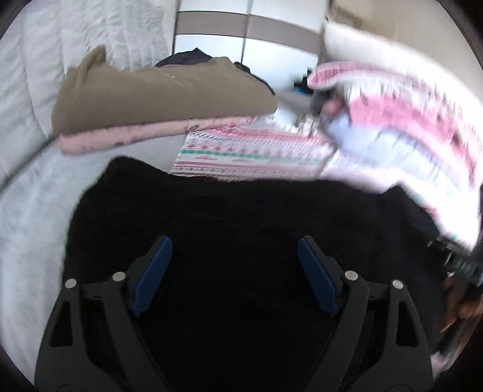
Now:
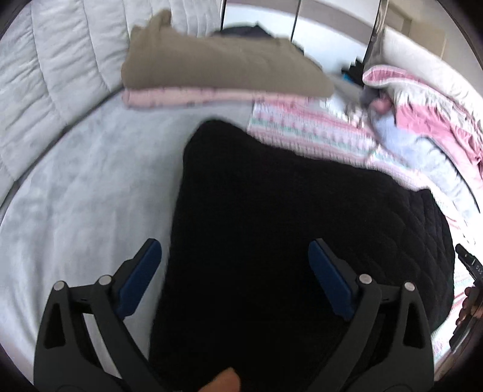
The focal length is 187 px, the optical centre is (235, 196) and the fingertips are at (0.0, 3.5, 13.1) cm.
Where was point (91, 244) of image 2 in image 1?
[29, 296]
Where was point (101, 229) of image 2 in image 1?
[35, 281]
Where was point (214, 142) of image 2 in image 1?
[115, 181]
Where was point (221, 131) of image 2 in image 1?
[124, 168]
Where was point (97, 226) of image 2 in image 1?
[32, 277]
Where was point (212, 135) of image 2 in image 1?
[114, 174]
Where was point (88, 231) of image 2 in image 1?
[26, 282]
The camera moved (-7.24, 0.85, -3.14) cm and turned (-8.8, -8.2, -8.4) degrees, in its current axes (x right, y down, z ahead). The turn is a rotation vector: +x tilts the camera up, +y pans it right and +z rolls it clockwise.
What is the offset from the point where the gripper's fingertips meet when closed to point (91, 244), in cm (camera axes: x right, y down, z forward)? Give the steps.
Match in image 1: (29, 296)
Lens distortion: too large to triangulate
Depth by eye ≈ 15.3 cm
Right of the camera ≈ -15.5 cm
Down from the camera ≈ 5.2 cm
Offset = (right, down, depth) − fingertips = (-15.5, 5.2, 15.3) − (0.0, 3.5, 13.1) = (-15.5, 1.7, 2.2) cm
If I closed now, would that point be between the fingertips? no
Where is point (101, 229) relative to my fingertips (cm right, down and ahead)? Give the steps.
Match in image 1: (35, 281)
Lens distortion: too large to triangulate
Depth by eye ≈ 16.6 cm
Right of the camera ≈ -14.8 cm
Down from the camera ≈ 3.7 cm
Offset = (right, down, depth) − fingertips = (-14.8, 3.7, 16.6) − (0.0, 3.5, 13.1) = (-14.8, 0.2, 3.5) cm
If I closed now, would that point be between the fingertips? no
